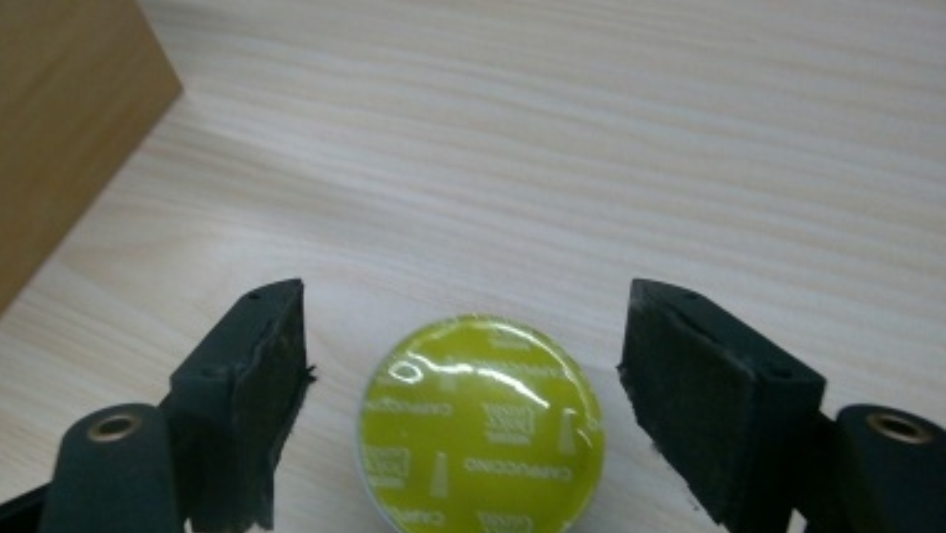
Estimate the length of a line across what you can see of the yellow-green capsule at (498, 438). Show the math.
Real size ≈ 5.2 cm
Edge pixels: (359, 438), (603, 438)
Size in the image = 603 - 359 = 244 px
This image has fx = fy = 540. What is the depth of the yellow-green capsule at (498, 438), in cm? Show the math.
Distance from the camera = focal length × real size / size in the image = 540 × 5.2 / 244 = 11.5 cm
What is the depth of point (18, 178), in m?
0.170
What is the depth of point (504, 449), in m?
0.112
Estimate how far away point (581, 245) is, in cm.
17.8
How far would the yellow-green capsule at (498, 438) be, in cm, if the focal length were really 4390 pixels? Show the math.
Distance from the camera = focal length × real size / size in the image = 4390 × 5.2 / 244 = 93.6 cm
